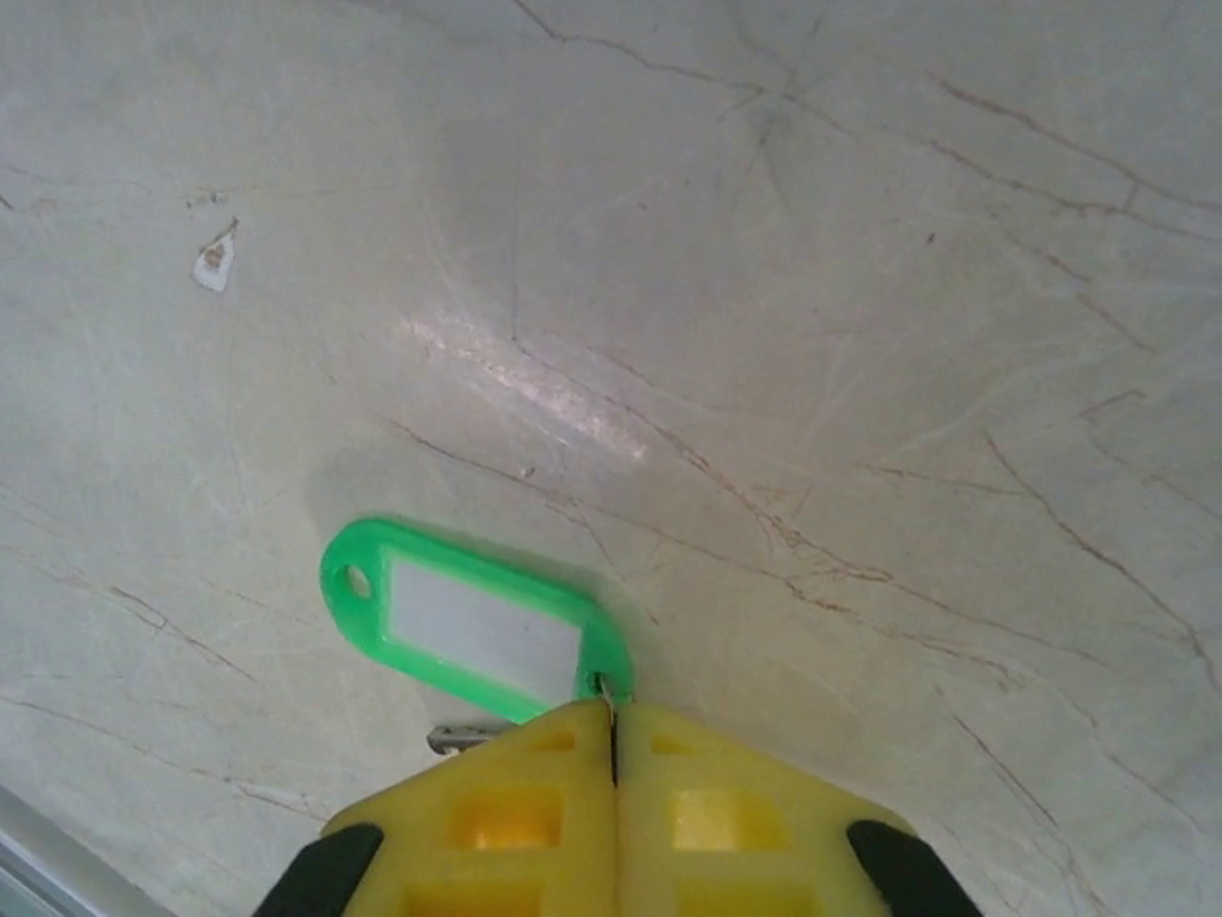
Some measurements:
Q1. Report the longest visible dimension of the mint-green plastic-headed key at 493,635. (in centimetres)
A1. 4.8

